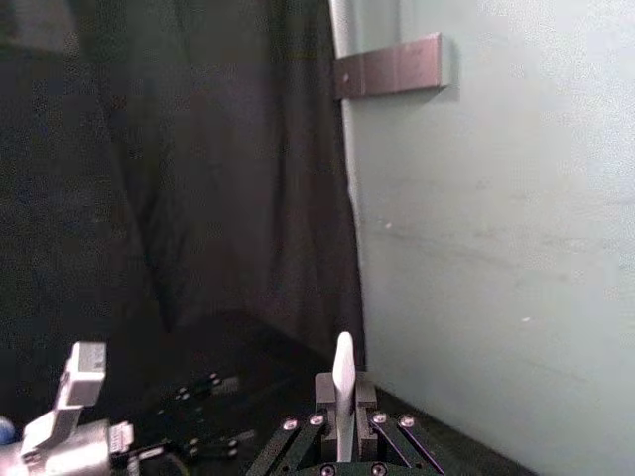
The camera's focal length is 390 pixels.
Query: For this image, determine the depth of point (416, 148). Measure in centimeters. Format: JSON
Result: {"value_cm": 82.2}
Query: distance camera point (579, 214)
Measure in centimeters. Format: JSON
Result: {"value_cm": 63.5}
Query: From point (17, 103), how far is point (237, 340) (centimeters)? Format: JSON
Result: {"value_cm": 58.5}
Query: How much distance lies between point (416, 148) and point (588, 175), point to point (centimeters)? Format: JSON
Result: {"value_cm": 31.8}
Query: What depth does the camera see point (588, 175) at (centimeters)? Format: JSON
Result: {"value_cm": 61.1}
Query: In this picture, how far from the camera is point (167, 355) (centimeters)? Format: JSON
Result: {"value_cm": 80.3}
Query: Point (17, 103) is how far from the camera (centimeters)? Format: JSON
Result: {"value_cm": 64.7}
